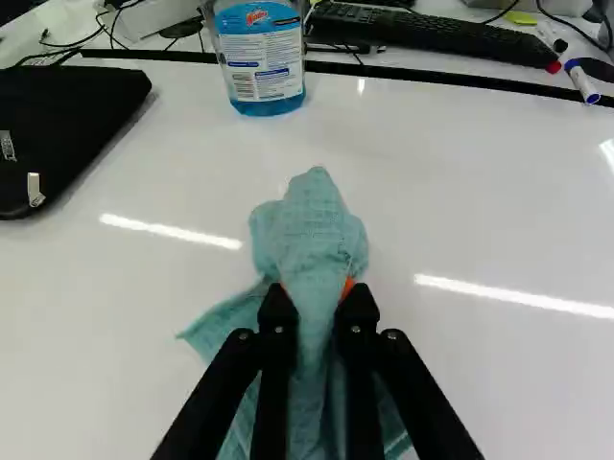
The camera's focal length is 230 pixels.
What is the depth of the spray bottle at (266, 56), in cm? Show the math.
Real size ≈ 10.4 cm
Edges: (218, 59), (303, 55)
Apparent size = √((303 − 218)² + (59 − 55)²) = 85 px
Depth = focal length × real size / apparent size = 230 × 10.4 / 85 = 28.1 cm
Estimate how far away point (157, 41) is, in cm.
45.0
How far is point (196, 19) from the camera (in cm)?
48.3
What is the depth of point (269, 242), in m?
0.17
